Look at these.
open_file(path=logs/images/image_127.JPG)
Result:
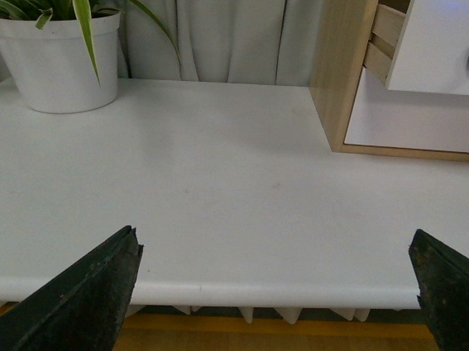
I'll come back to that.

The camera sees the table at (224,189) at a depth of 36.7 cm.
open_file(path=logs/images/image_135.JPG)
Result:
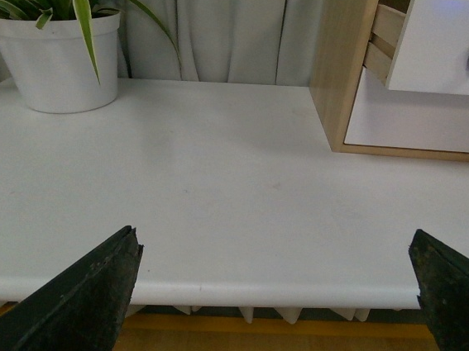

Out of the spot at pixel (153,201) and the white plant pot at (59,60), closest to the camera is the spot at pixel (153,201).
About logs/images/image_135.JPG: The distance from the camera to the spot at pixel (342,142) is 43.8 cm.
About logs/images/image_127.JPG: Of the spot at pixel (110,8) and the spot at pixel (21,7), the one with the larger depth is the spot at pixel (110,8).
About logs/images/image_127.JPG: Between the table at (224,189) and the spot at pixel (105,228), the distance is 12.8 cm.
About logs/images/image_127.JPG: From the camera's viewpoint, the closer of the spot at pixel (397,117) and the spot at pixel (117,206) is the spot at pixel (117,206).
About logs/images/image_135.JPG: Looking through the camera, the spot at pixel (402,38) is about 28.8 cm away.
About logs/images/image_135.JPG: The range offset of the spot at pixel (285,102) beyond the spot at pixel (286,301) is 33.9 cm.
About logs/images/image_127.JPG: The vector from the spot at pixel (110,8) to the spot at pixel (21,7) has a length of 15.3 cm.
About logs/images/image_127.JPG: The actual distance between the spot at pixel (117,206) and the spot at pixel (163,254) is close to 8.4 cm.
